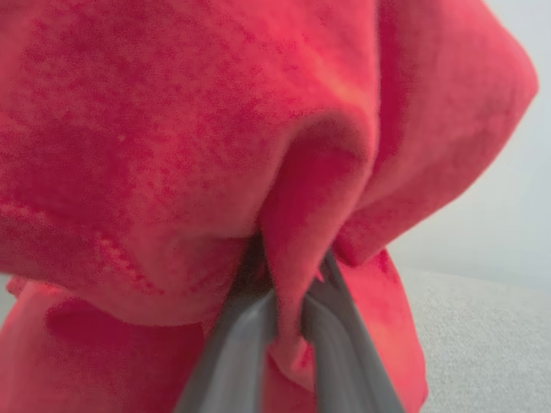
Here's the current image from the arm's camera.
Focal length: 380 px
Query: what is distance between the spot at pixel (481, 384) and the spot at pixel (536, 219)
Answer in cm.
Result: Around 71.2 cm.
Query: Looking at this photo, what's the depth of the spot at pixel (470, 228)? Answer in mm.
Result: 878 mm or so.
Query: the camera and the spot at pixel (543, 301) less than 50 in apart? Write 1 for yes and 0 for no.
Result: 1
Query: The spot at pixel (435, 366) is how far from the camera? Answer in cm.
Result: Maybe 35.6 cm.
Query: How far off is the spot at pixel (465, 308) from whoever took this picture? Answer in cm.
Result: About 46.4 cm.
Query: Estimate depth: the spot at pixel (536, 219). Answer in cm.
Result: 90.4 cm.
